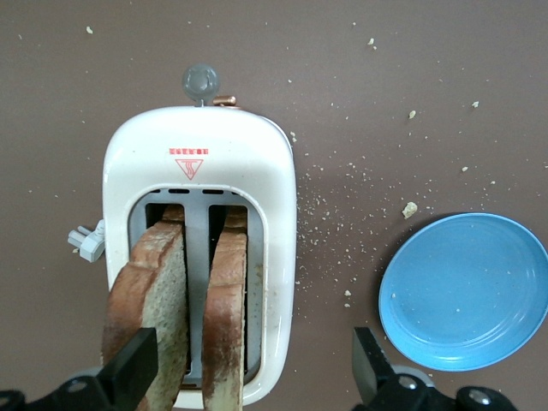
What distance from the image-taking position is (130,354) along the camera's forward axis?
0.125m

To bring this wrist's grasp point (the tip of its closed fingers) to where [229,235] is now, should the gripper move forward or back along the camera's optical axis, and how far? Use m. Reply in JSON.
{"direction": "forward", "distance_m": 0.052}

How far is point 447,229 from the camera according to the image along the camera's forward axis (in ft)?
1.209

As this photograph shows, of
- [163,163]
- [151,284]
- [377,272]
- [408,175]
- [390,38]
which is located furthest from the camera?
[377,272]

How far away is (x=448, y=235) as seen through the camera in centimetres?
37.1

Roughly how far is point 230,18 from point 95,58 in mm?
146

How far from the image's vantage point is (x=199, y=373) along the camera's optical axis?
244mm

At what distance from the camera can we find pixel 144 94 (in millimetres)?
347

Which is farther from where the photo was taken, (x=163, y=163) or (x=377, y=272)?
(x=377, y=272)

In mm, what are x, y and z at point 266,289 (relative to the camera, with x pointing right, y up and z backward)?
(-7, -54, -222)

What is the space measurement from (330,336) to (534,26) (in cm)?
40.3

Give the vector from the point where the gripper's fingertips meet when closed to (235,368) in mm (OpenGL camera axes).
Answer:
(-9, -12, 9)

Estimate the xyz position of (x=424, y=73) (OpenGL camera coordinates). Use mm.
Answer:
(154, 142, -344)

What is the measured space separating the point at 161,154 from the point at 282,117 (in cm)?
18.2

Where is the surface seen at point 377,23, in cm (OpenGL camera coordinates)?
(10.2, 18.8, -33.3)

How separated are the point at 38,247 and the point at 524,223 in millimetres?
566

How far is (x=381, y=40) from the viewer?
1.106 ft

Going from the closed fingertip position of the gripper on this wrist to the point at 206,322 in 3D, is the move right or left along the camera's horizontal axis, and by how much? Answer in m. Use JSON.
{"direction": "left", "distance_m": 0.022}

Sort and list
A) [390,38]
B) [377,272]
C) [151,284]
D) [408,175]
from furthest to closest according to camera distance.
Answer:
[377,272], [408,175], [390,38], [151,284]

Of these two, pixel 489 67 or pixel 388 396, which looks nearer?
pixel 388 396

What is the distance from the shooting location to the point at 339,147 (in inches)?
14.20

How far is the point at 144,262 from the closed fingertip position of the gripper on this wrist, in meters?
0.071

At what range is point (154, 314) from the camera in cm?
17.1

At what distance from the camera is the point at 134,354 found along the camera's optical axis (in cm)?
12.7

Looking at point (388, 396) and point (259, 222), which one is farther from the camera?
point (259, 222)

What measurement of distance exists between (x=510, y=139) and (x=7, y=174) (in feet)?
1.826

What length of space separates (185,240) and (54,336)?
0.317 m
